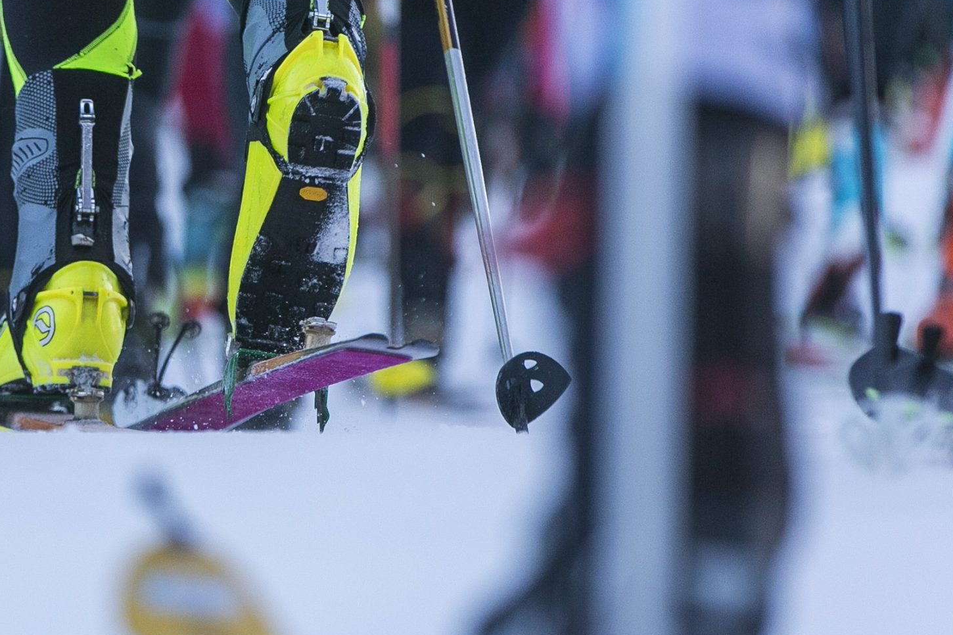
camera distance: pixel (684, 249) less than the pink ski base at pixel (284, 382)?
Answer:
Yes.
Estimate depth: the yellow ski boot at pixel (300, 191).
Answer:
241.9 cm.
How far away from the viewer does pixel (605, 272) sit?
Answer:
161.1 cm.
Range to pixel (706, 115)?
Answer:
162.0 cm.
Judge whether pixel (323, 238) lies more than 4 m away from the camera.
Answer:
No.
